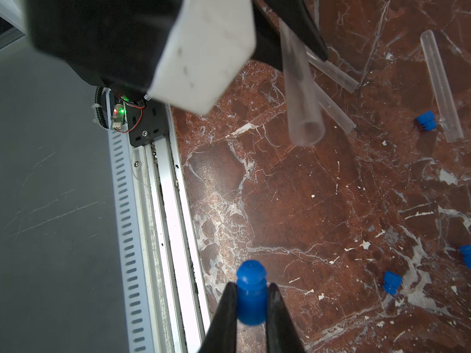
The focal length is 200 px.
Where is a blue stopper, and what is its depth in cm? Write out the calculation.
Location: (251, 299)
Opposite edges: (237, 293), (267, 292)
Size in pixels = √((267 − 237)² + (293 − 292)²) = 30 px
Actual size ≈ 1.3 cm
Distance from the camera = focal length × actual size ÷ size in pixels = 200 × 1.3 ÷ 30 = 8.7 cm
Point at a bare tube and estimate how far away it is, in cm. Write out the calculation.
Location: (441, 88)
Opposite edges: (425, 31), (455, 140)
Size in pixels = √((455 − 425)² + (140 − 31)²) = 113 px
Actual size ≈ 15.2 cm
Distance from the camera = focal length × actual size ÷ size in pixels = 200 × 15.2 ÷ 113 = 26.9 cm
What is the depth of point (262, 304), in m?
0.085
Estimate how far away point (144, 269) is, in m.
0.303
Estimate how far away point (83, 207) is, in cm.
35.1
